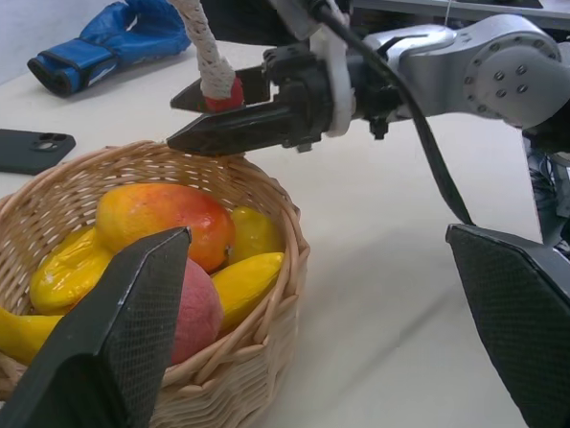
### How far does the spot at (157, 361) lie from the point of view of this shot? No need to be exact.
76 millimeters

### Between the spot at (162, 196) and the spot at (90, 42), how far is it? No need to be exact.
505 millimeters

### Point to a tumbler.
not in the image

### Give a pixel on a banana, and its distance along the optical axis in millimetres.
(9, 328), 141 millimeters

